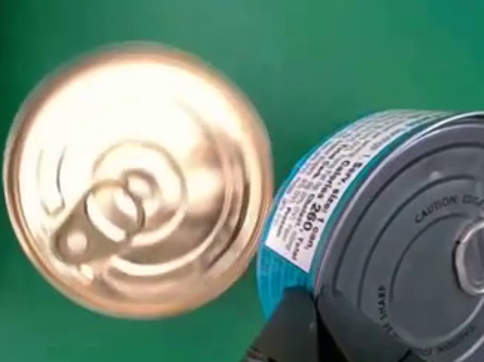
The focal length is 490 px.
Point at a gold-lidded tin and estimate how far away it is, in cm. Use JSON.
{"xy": [139, 179], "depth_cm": 15.9}
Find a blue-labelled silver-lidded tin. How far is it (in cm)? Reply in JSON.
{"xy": [420, 221], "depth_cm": 12.2}
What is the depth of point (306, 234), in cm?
11.8
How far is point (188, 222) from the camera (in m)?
0.162
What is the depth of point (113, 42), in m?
0.194
